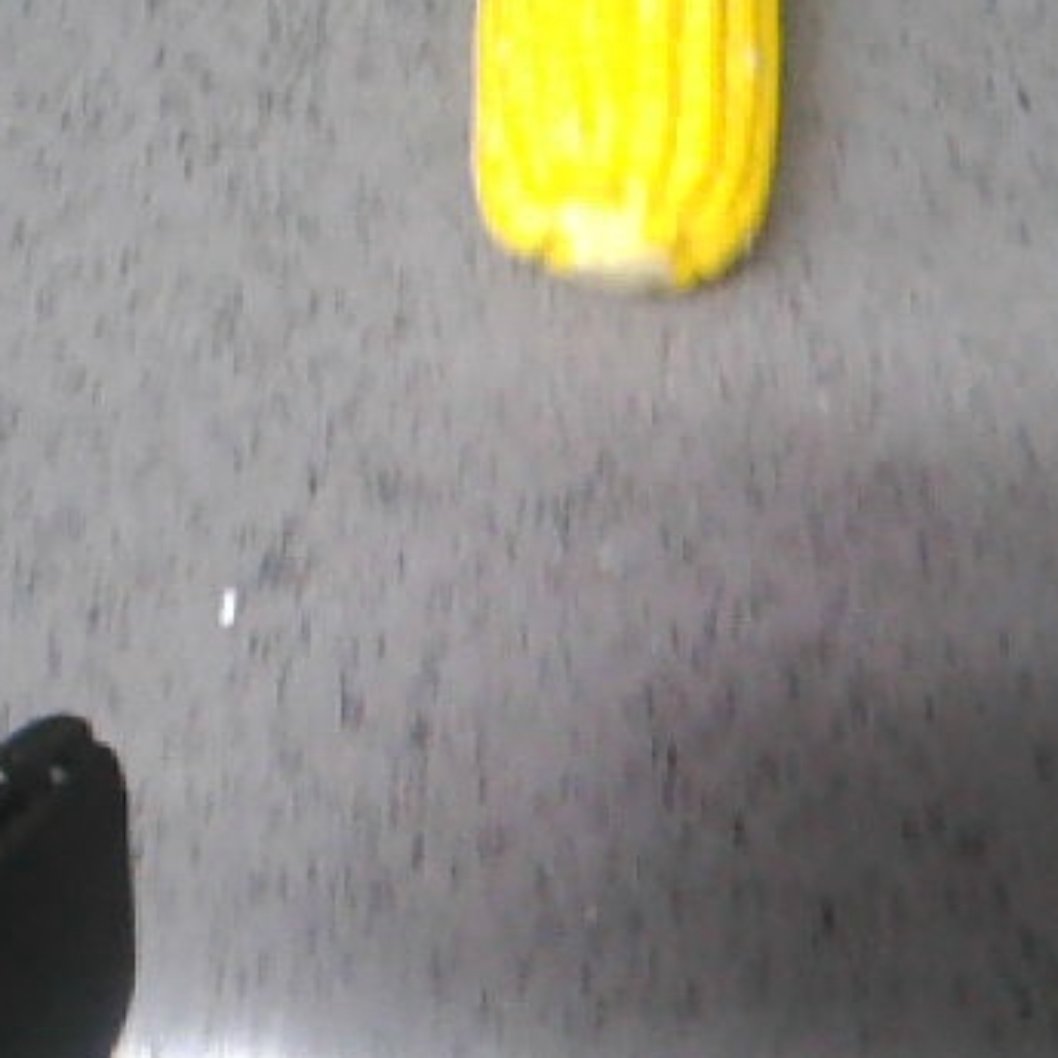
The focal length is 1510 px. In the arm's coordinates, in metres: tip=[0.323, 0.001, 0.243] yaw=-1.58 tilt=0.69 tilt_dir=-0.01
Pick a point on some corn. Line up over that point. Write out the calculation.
Corn: at (625, 53)
Going straight down, the gripper lands at: (628, 875)
Error right in the picture ~ 0.002 m
Error up in the picture ~ 0.122 m
Picture right, in the arm's axes = (cos(yaw), sin(yaw)) = (cos(-1.58), sin(-1.58)) = (-0.009, -1.000)
Picture up, in the arm's axes = (-sin(yaw), cos(yaw)) = (1.000, -0.009)
Move = error right * picture right + error up * picture up = 0.002 * (-0.009, -1.000) + 0.122 * (1.000, -0.009) = (0.122, -0.003) m
New position = tip + move = (0.323, 0.001) + (0.122, -0.003) = (0.445, -0.002) m
Distance to move = sqrt(0.122**2 + (-0.003)**2) = 0.122 m
Lined up to begin with (within 0.02 m)? 0.122 >= 0.02, so no
